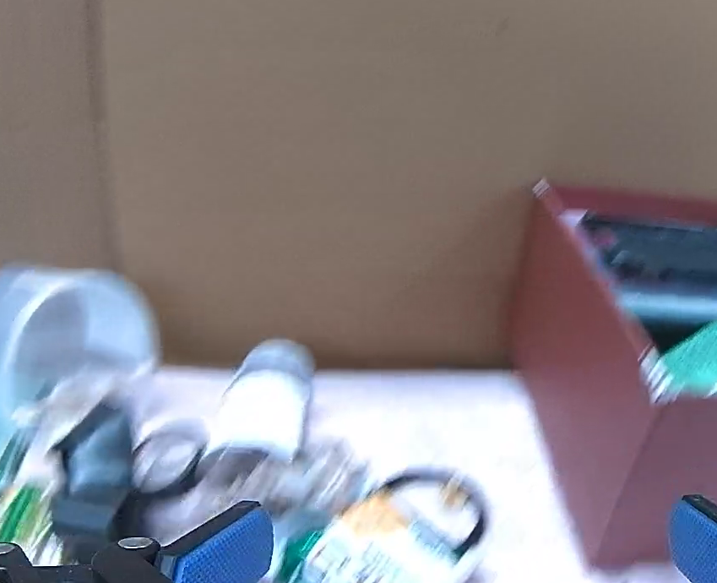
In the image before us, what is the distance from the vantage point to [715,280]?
267 mm

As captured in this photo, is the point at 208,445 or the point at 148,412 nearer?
the point at 208,445

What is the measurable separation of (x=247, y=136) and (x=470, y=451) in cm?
19.7

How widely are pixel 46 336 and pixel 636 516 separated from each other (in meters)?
0.276

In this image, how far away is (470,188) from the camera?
1.104ft

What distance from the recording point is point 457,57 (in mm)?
299

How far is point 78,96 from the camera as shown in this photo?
0.992 feet

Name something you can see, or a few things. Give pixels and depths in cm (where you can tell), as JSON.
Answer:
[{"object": "black cable", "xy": [482, 513]}, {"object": "green pack", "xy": [19, 516], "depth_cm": 24.5}, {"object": "small white-labelled bottle", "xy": [268, 402], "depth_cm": 26.9}, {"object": "clear plastic cup", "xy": [52, 322]}, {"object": "dark red box", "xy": [618, 423], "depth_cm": 21.5}, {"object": "tall cardboard carton", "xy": [449, 35], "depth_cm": 29.4}]

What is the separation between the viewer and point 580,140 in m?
0.324

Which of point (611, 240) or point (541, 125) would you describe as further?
point (541, 125)

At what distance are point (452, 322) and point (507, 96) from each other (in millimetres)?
140

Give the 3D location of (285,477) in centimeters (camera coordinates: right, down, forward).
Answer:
(-2.9, 7.0, 23.4)

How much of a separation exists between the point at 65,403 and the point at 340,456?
0.156m

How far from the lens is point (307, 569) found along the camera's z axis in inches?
8.84

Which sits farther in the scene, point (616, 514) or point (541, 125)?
point (541, 125)

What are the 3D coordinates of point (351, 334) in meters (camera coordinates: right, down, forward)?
(-0.004, 0.025, 0.380)

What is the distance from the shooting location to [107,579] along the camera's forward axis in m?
0.081

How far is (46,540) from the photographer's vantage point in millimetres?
236
